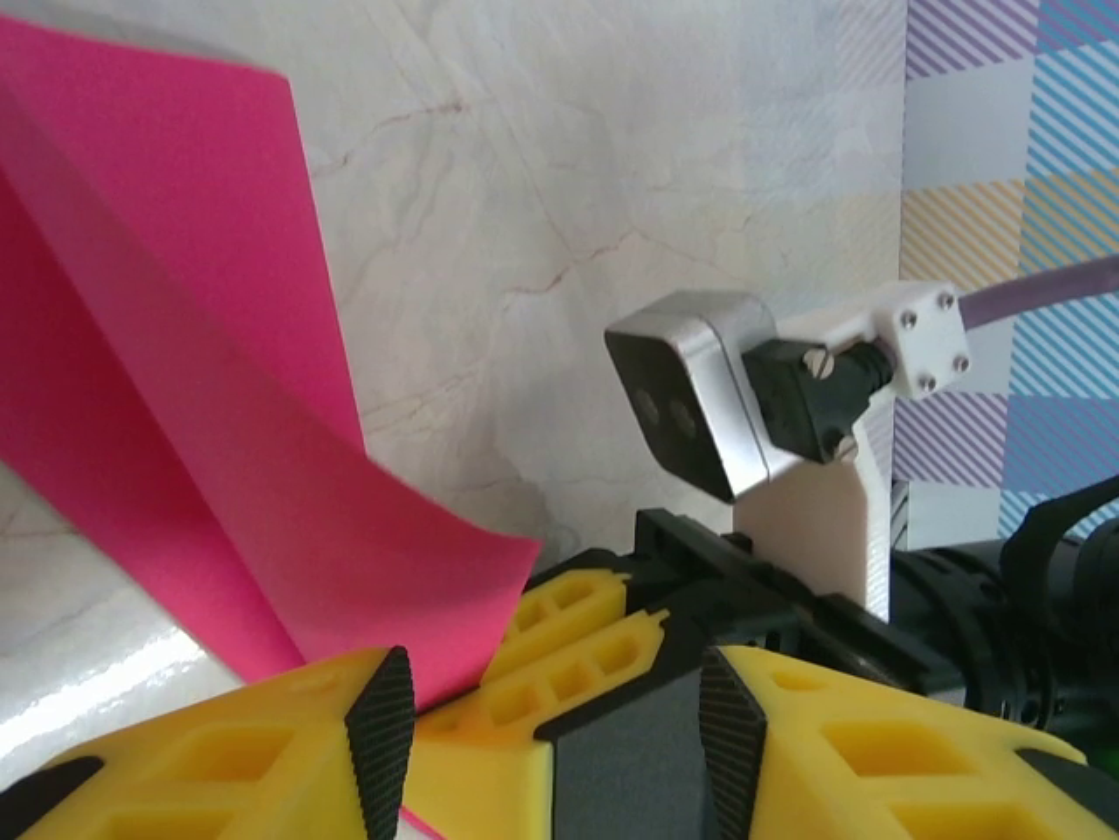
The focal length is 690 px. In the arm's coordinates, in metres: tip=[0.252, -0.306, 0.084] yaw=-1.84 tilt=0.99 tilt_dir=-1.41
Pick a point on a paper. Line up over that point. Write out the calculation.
Paper: pixel (177, 410)
Going straight down, the gripper lands at: (285, 593)
Offset right in the picture ≈ -0.017 m
Offset up in the picture ≈ 0.036 m
Picture right, in the arm's axes = (cos(yaw), sin(yaw)) = (cos(-1.84), sin(-1.84)) = (-0.266, -0.964)
Picture up, in the arm's axes = (-sin(yaw), cos(yaw)) = (0.964, -0.266)
Move = offset right * picture right + offset up * picture up = -0.017 * (-0.266, -0.964) + 0.036 * (0.964, -0.266) = (0.039, 0.007) m
New position = tip + move = (0.252, -0.306) + (0.039, 0.007) = (0.291, -0.299) m
Distance to move = sqrt(0.039^2 + 0.007^2) = 0.040 m
Lined up before moving (within 0.02 m)? 0.040 >= 0.02, so no
